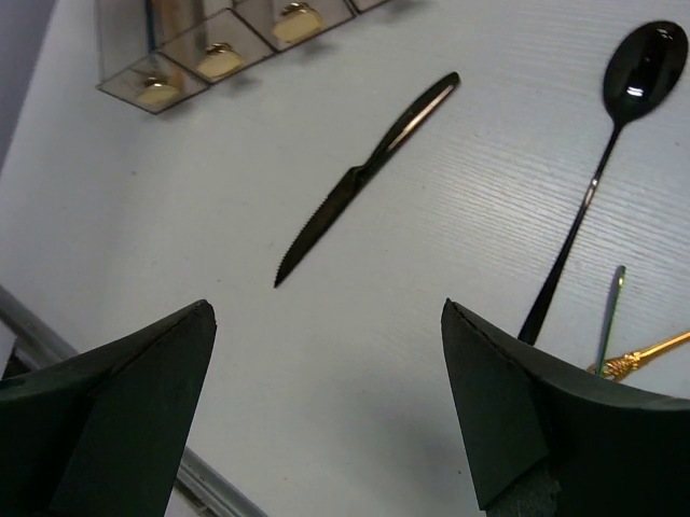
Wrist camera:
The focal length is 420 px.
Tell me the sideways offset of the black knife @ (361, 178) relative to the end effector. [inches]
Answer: 0.7 in right
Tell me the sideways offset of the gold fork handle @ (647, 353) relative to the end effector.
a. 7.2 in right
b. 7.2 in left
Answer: a. 7.2 in right
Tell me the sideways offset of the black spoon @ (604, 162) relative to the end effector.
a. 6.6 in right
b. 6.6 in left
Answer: a. 6.6 in right
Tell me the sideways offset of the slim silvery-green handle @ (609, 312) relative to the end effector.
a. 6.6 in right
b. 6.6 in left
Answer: a. 6.6 in right
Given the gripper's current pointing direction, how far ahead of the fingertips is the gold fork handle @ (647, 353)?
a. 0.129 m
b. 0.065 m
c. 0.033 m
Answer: c. 0.033 m
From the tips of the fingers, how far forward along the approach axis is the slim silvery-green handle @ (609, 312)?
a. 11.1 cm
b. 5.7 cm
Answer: b. 5.7 cm
